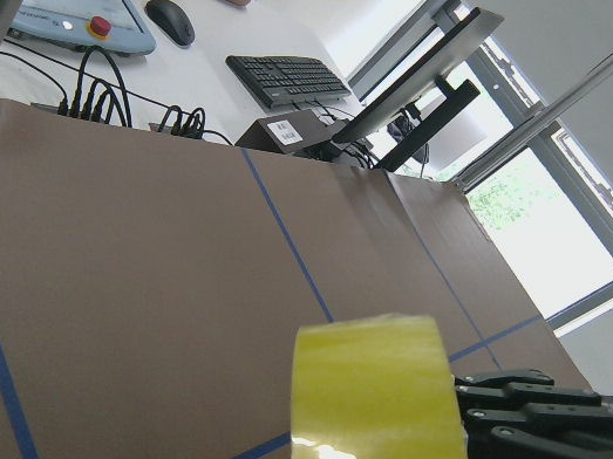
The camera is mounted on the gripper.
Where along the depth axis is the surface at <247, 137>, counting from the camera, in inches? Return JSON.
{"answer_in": 38.6}
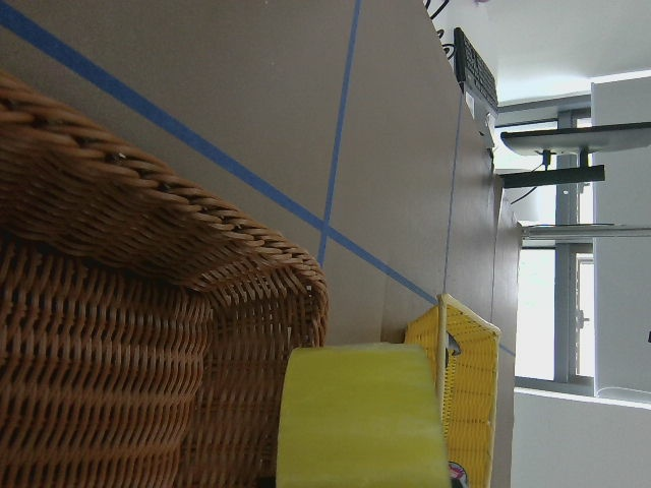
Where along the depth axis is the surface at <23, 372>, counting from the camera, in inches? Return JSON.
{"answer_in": 7.7}
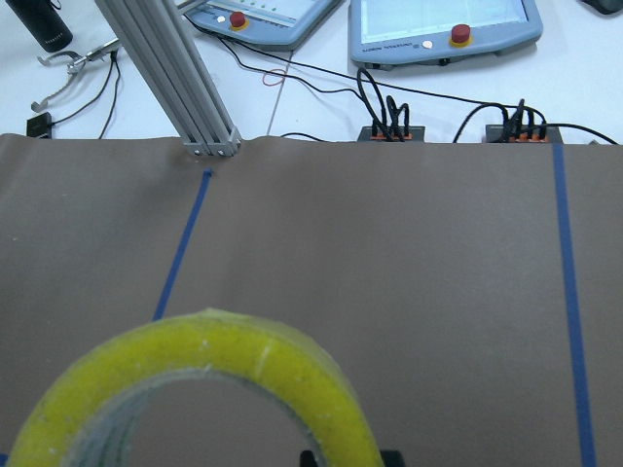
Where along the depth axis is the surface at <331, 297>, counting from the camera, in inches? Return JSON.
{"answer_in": 18.1}
